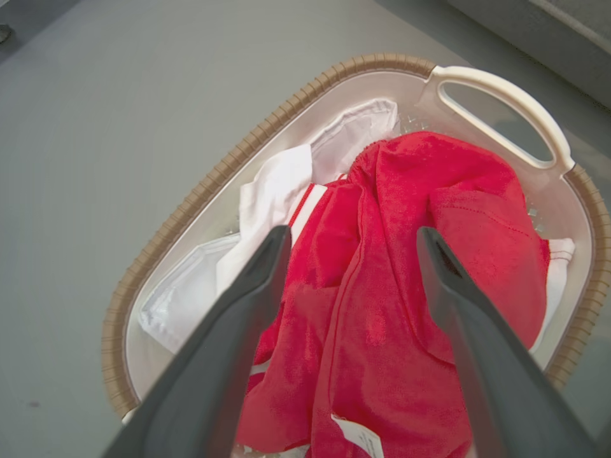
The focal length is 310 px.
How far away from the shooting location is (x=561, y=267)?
0.190 metres

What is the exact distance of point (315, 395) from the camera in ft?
0.614

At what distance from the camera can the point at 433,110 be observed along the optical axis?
0.746 feet

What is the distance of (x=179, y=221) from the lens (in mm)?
201

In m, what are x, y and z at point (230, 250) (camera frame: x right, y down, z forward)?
(-0.053, 0.015, 0.233)

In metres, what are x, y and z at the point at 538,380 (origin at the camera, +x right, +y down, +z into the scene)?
(0.043, 0.029, 0.052)

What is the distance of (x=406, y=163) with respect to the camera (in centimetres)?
21.2

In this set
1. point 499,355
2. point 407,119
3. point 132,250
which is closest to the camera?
point 499,355

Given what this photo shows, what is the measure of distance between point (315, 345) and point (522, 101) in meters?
0.202

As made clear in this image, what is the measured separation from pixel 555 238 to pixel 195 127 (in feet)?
1.270

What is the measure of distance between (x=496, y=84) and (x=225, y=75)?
1.074ft

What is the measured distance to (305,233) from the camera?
0.232 meters

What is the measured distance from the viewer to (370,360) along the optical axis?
180 mm

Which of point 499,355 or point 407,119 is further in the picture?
point 407,119

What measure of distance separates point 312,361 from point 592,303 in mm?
176

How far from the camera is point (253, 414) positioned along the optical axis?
0.198m

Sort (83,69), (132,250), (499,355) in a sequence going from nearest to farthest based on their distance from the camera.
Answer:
(499,355), (132,250), (83,69)

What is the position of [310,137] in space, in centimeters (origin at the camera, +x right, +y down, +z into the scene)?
(0.5, -7.2, 23.9)

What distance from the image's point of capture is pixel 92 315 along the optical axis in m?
0.354

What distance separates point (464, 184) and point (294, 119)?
0.130 metres

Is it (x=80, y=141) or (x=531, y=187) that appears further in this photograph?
(x=80, y=141)

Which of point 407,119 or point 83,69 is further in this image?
point 83,69

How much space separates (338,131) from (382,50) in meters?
0.220
